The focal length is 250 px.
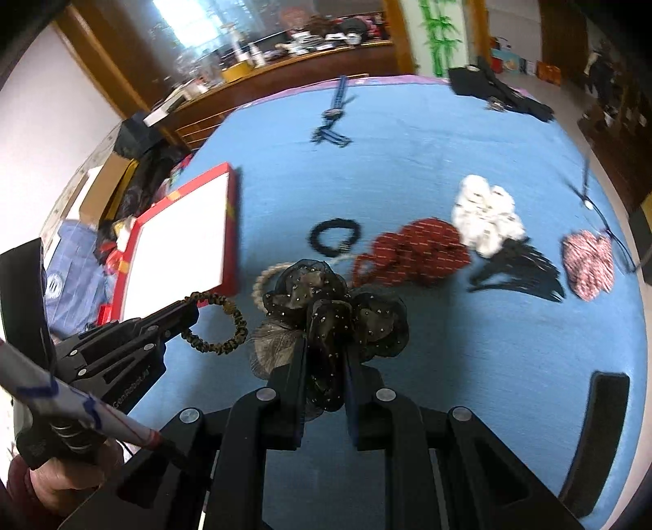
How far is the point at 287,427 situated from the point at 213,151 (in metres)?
0.629

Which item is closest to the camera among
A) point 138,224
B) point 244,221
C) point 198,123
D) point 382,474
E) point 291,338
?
point 291,338

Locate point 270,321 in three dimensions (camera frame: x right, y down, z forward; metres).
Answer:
(-0.032, 0.025, 0.152)

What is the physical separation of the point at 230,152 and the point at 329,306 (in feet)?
1.645

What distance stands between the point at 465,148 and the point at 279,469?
46.7 cm

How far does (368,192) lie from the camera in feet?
0.985

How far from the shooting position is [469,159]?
28.0cm

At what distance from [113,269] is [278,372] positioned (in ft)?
3.851

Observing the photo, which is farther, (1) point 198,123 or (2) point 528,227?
(1) point 198,123

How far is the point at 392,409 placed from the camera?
6.9 centimetres

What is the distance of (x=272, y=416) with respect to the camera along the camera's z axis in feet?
0.234

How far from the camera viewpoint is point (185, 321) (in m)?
0.172

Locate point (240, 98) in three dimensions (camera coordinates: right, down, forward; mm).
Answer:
(-300, -678, 711)

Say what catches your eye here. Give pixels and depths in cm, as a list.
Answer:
- black gauze scrunchie (334,301): 12.5 cm

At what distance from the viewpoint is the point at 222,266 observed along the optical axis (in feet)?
0.912

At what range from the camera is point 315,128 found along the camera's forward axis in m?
0.415

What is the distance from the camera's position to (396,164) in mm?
310

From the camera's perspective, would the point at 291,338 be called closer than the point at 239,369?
Yes
